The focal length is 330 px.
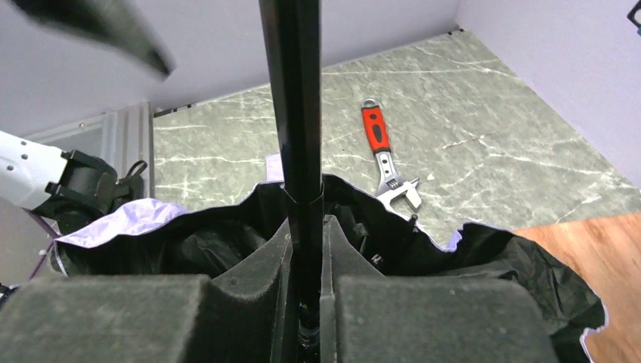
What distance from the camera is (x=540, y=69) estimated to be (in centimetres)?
59.1

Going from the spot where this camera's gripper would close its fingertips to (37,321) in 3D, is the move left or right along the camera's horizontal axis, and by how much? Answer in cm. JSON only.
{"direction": "left", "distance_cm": 2.2}

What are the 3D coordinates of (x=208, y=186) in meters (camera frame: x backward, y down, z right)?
(-0.547, 0.011, -0.197)

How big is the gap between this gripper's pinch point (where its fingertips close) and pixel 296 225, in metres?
0.059

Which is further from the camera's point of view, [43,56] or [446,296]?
[43,56]

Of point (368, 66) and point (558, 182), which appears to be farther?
point (368, 66)

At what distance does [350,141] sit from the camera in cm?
57.6

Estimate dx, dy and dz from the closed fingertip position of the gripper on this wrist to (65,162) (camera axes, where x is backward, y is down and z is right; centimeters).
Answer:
(-23.9, -3.9, -30.6)

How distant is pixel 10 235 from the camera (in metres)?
0.517

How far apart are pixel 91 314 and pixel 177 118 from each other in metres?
0.687

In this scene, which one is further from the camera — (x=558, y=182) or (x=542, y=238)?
(x=558, y=182)

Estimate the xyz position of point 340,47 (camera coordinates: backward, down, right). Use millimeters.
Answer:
(-725, -294, 31)

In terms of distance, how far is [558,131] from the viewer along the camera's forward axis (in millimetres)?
554

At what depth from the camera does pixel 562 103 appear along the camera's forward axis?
57.0 cm

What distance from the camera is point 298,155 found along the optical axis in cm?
7.0

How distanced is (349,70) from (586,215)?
0.481m

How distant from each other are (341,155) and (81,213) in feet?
1.227

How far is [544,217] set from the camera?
18.45 inches

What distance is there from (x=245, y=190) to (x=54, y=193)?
0.243 metres

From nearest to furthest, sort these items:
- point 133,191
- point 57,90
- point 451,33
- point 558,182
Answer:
1. point 558,182
2. point 133,191
3. point 57,90
4. point 451,33

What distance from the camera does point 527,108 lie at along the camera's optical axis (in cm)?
58.9

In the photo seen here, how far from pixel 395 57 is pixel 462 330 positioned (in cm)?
73.2

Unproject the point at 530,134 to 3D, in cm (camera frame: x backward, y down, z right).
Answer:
(-55.6, -7.8, 34.8)

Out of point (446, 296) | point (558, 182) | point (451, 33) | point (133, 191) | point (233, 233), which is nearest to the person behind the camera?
point (446, 296)

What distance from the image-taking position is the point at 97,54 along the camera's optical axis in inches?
22.63

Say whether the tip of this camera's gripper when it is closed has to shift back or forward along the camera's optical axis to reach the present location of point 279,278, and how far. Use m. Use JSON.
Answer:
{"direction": "back", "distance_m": 0.071}

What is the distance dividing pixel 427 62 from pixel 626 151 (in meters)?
0.369
